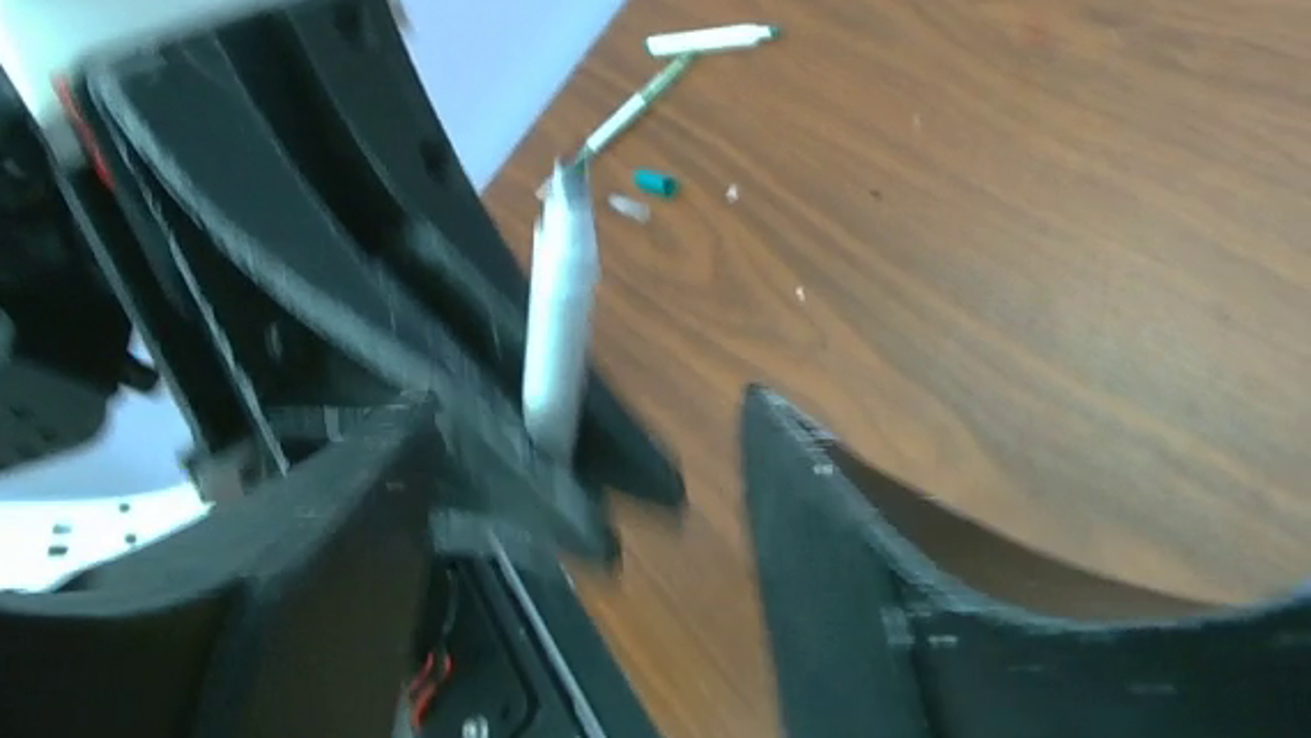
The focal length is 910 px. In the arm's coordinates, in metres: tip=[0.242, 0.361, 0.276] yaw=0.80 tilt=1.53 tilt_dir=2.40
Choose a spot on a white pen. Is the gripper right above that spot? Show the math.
White pen: pixel (566, 256)
Going straight down, the gripper lands at: (584, 408)
Error right in the picture ≈ 0.016 m
Error up in the picture ≈ 0.010 m
Picture right, in the arm's axes = (cos(yaw), sin(yaw)) = (cos(0.80), sin(0.80)) = (0.697, 0.717)
Picture up, in the arm's axes = (-sin(yaw), cos(yaw)) = (-0.717, 0.697)
Move = error right · picture right + error up · picture up = 0.016 · (0.697, 0.717) + 0.010 · (-0.717, 0.697) = (0.004, 0.018) m
Target = tip + move = (0.242, 0.361) + (0.004, 0.018) = (0.246, 0.379) m
Distance to move = √(0.004² + 0.018²) = 0.018 m
Lined up (within 0.02 m)? 0.018 < 0.02, so yes
